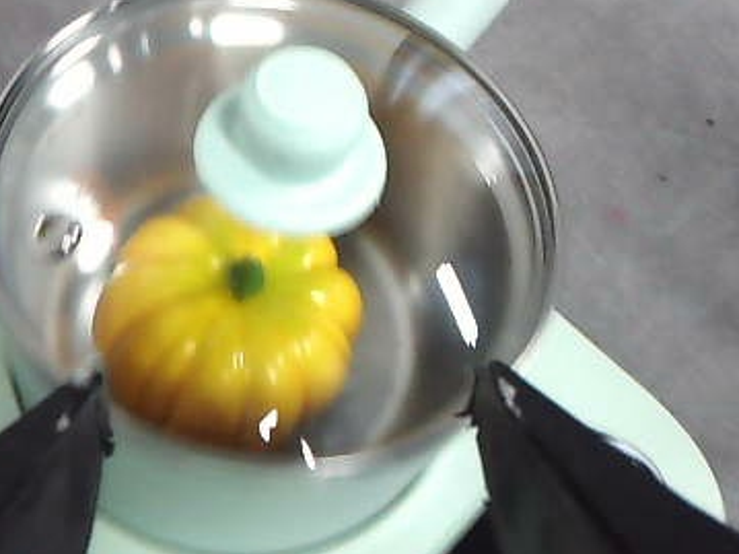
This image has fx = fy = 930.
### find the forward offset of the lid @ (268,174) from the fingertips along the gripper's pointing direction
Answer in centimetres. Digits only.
11.1

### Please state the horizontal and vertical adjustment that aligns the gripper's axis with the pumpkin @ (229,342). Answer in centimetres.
left: 1.9, down: 6.9

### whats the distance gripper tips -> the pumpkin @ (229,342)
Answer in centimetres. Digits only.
14.7

